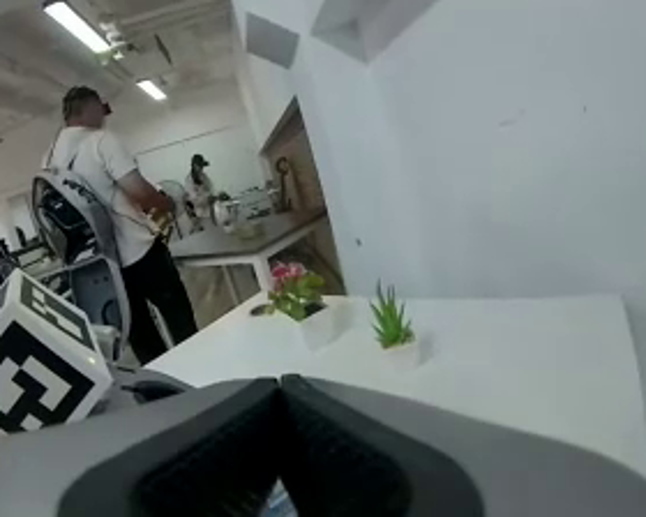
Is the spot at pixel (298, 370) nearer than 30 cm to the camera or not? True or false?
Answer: False.
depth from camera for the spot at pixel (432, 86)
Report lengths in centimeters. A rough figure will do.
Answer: 78 cm.
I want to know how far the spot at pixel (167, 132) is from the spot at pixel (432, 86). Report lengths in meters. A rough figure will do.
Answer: Roughly 4.58 m.
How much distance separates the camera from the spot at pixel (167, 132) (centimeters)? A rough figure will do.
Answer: It's 440 cm away.
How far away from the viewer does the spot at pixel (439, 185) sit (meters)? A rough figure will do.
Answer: I'd estimate 0.93 m.
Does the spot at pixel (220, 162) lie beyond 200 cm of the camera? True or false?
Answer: True.
